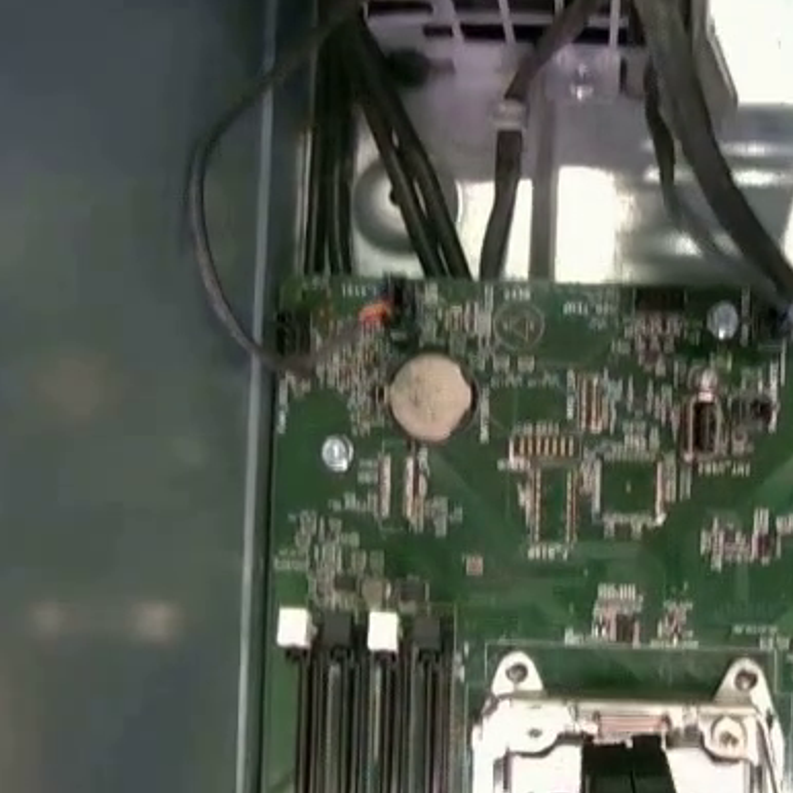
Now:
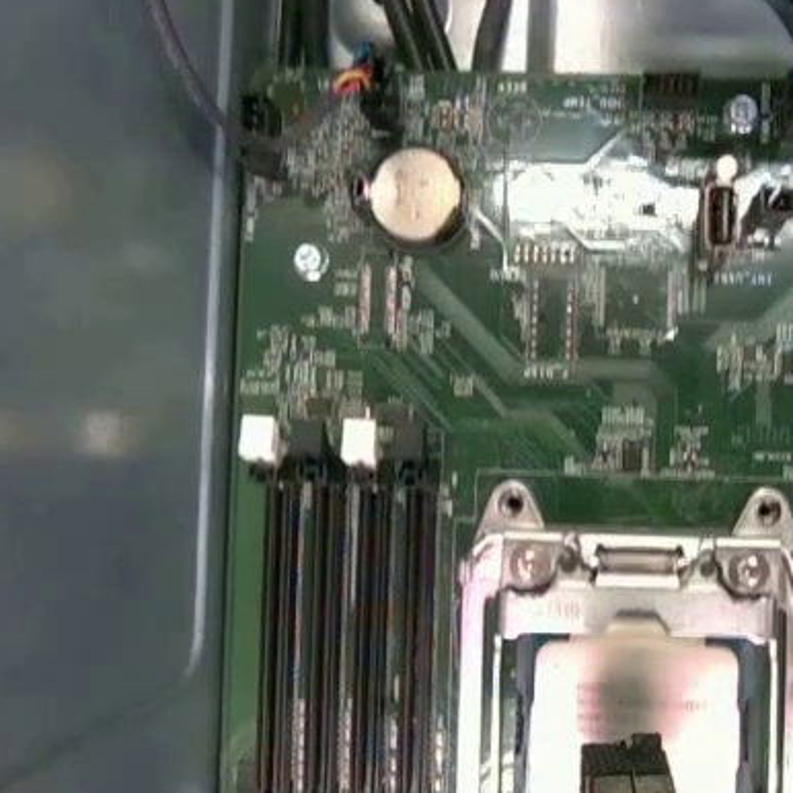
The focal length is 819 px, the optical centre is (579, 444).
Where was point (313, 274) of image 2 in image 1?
[339, 463]
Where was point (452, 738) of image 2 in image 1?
out of view
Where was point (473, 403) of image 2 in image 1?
[482, 581]
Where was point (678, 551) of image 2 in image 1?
[666, 718]
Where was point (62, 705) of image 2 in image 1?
out of view
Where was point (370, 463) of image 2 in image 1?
[392, 648]
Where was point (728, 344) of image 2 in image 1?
[711, 528]
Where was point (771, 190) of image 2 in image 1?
[749, 394]
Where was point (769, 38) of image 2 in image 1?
hidden
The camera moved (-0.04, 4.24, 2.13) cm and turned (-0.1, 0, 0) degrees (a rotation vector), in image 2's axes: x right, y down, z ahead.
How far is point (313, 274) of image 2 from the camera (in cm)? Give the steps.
Match in image 1: (339, 463)
Lens distortion: small
With the camera's turn undone = (339, 463) rotated by (0.1, 0, 0) degrees = (339, 462)
Shift in y = 462 - 274 = 188 px
Pixels from centre = 462 - 444 = 18 px
Depth = (focal length * move down - pixels from centre * move ahead) / shift = (819 * 4.24 - 18 * 2.13) / 188 = (3472.56 - 38.34) / 188 = 3434.22 / 188 = 18.3 cm
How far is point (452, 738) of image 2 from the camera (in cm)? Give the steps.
Match in image 1: out of view, so can't triangulate
Depth by eye ≈ 17.5 cm
